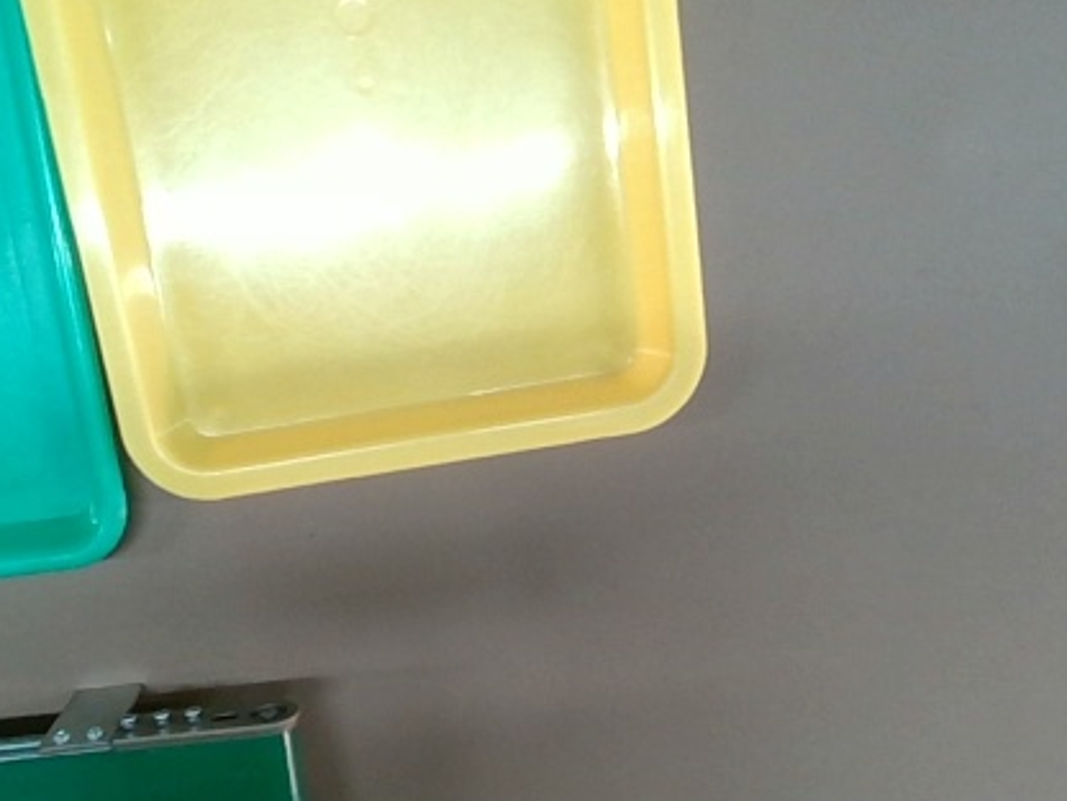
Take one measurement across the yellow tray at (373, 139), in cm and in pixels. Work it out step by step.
Real size: about 26.5 cm
Opposite edges: (70, 203), (688, 150)
Size in pixels = sqrt((688 - 70)^2 + (203 - 150)^2) = 620 px
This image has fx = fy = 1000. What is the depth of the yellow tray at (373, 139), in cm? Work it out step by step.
Depth = focal length * real size / size in pixels = 1000 * 26.5 / 620 = 42.7 cm
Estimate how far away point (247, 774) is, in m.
0.44
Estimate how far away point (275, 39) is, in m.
0.43
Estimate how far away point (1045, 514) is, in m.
0.50
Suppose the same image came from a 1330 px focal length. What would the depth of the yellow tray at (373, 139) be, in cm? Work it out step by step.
Depth = focal length * real size / size in pixels = 1330 * 26.5 / 620 = 56.8 cm
